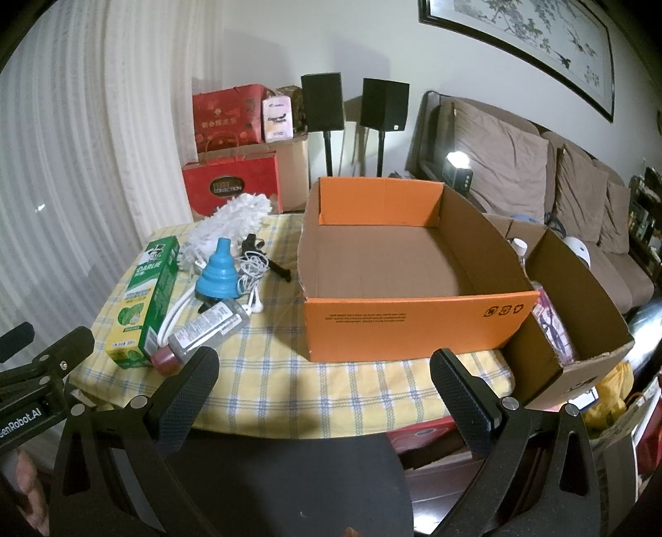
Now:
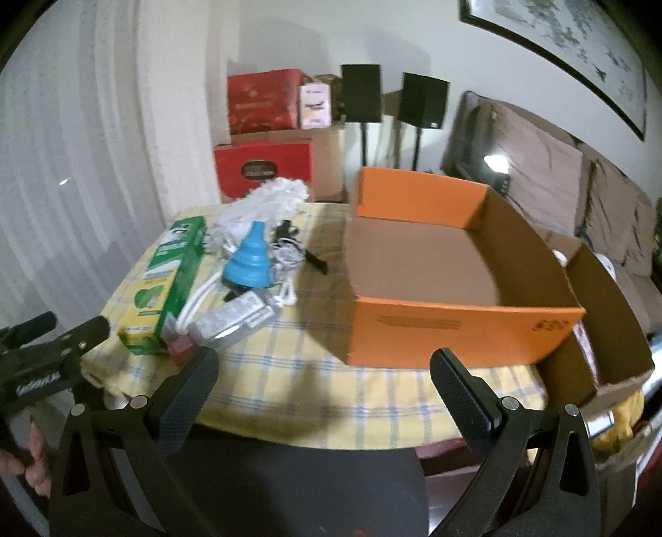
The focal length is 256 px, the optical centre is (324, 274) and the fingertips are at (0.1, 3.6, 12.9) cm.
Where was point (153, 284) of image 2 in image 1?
[133, 302]
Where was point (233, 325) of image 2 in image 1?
[206, 334]
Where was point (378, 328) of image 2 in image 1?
[333, 326]
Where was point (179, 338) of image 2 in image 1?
[161, 349]
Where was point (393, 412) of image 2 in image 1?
[356, 402]
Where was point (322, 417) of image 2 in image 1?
[291, 410]
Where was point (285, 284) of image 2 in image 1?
[252, 294]
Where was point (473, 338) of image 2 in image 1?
[428, 328]
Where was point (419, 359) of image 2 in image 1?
[377, 352]
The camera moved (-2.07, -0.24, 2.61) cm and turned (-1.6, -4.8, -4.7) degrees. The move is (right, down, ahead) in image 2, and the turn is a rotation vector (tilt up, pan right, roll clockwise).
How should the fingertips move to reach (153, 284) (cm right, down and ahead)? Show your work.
Match in image 1: (133, 302)
Lens distortion: too large to triangulate
Estimated depth ≈ 25.1 cm
Right of the camera ≈ -20.1 cm
Down from the camera ≈ 1.1 cm
Offset = (right, down, depth) - fingertips = (-20.1, 1.1, 25.1) - (0.1, 3.6, 12.9) = (-20.2, -2.5, 12.2) cm
Would the fingertips close on that exact spot? no
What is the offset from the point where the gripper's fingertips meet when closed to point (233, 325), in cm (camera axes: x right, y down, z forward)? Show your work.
Match in image 1: (206, 334)
Lens distortion: small
Corrected for the turn = (206, 334) rotated by (1.6, 4.8, 4.7) degrees = (228, 316)
Disparity in y = 316 - 325 = -9 px, too small to triangulate
Estimated depth ≈ 23.0 cm
Right of the camera ≈ -8.7 cm
Down from the camera ≈ 4.9 cm
Offset = (right, down, depth) - fingertips = (-8.7, 4.9, 23.0) - (0.1, 3.6, 12.9) = (-8.8, 1.3, 10.1) cm
Would the fingertips close on that exact spot? no
